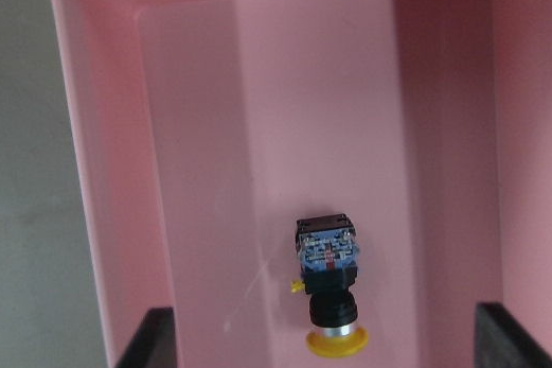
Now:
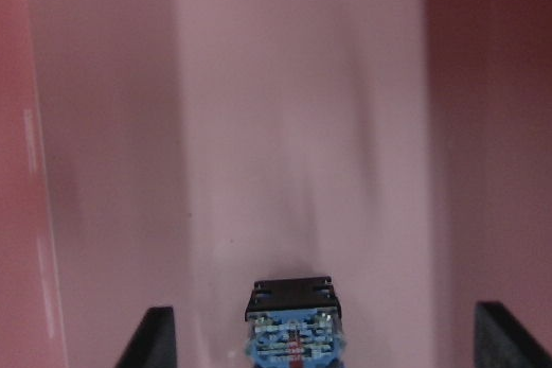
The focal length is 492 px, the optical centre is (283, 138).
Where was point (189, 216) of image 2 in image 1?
[252, 180]
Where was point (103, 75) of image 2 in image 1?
[193, 91]
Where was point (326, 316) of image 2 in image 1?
[347, 233]
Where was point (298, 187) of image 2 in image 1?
[322, 157]
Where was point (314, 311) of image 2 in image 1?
[339, 230]
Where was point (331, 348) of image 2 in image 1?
[351, 252]
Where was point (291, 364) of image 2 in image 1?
[327, 264]
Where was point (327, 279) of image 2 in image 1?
[343, 215]
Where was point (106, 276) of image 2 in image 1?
[199, 222]
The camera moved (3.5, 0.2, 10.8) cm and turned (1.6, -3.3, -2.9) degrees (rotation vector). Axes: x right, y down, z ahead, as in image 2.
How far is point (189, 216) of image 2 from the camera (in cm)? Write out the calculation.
In image 1: (252, 180)
Lens distortion: small
Without the rotation = (252, 180) rotated by (-1.6, 3.3, 2.9) degrees = (278, 193)
Disparity in x = 278 − 189 = 89 px
Pixels from centre = 278 − 283 = -5 px
Depth = (focal length × move right − pixels from centre × move ahead) / disparity = (492 × 3.5 − (-5) × 10.8) / 89 = (1722 − (-54)) / 89 = 1776 / 89 = 20.0 cm
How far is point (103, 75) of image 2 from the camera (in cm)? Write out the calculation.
In image 1: (193, 91)
Lens distortion: small
Without the rotation = (193, 91) rotated by (-1.6, 3.3, 2.9) degrees = (224, 101)
Disparity in x = 224 − 103 = 121 px
Pixels from centre = 224 − 283 = -59 px
Depth = (focal length × move right − pixels from centre × move ahead) / disparity = (492 × 3.5 − (-59) × 10.8) / 121 = (1722 − (-637.2)) / 121 = 2359.2 / 121 = 19.5 cm
